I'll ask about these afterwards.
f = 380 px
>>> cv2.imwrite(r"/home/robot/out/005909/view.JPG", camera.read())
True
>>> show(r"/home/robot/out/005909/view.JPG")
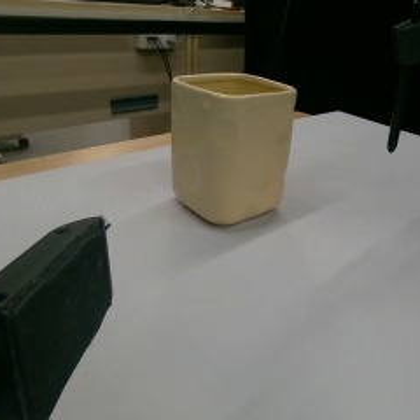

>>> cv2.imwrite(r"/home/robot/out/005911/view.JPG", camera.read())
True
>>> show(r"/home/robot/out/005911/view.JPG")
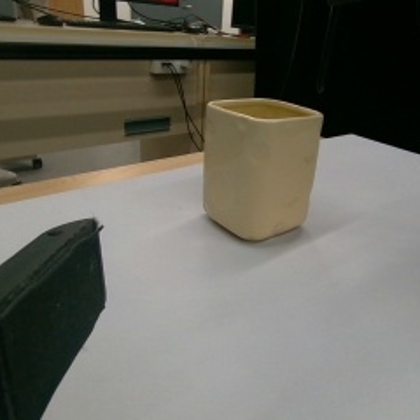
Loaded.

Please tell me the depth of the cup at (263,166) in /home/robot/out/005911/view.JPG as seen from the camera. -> around 29.7 cm
